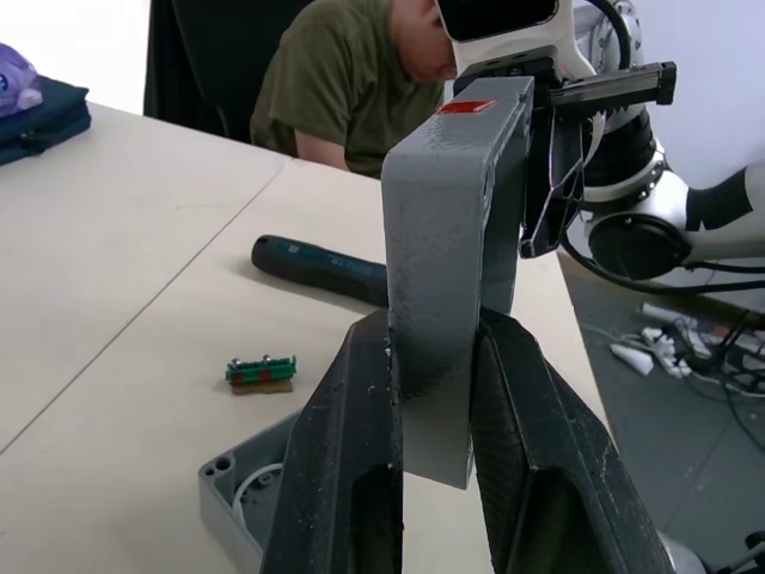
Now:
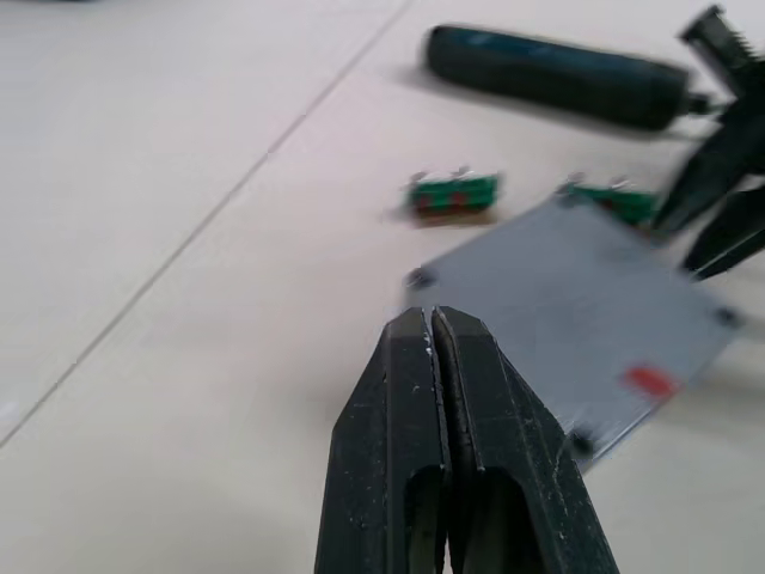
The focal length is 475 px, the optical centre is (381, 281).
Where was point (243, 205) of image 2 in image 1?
[91, 378]
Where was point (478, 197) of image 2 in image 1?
[281, 373]
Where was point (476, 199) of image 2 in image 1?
[279, 374]
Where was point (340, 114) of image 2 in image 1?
[182, 298]
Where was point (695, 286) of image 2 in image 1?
hidden
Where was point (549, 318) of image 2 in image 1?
hidden
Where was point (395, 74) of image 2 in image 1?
[228, 264]
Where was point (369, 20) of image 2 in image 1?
[216, 214]
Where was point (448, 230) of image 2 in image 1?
[256, 397]
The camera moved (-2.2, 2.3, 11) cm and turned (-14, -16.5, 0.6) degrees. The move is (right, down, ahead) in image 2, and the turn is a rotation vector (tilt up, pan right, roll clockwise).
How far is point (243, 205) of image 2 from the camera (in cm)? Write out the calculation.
Match in image 1: (91, 378)
Lens distortion: small
Without the rotation = (91, 378) rotated by (14, 16.5, -0.6) degrees = (259, 258)
Disparity in y = 258 - 205 = 53 px
Pixels from centre = 258 - 281 = -23 px
Depth = (focal length * move down - pixels from centre * move ahead) / disparity = (475 * 2.3 - (-23) * 11) / 53 = (1092.5 - (-253)) / 53 = 1345.5 / 53 = 25.4 cm
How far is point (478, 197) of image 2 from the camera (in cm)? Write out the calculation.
Match in image 1: (281, 373)
Lens distortion: small
Without the rotation = (281, 373) rotated by (14, 16.5, -0.6) degrees = (421, 255)
Disparity in y = 255 - 197 = 58 px
Pixels from centre = 255 - 281 = -26 px
Depth = (focal length * move down - pixels from centre * move ahead) / disparity = (475 * 2.3 - (-26) * 11) / 58 = (1092.5 - (-286)) / 58 = 1378.5 / 58 = 23.8 cm
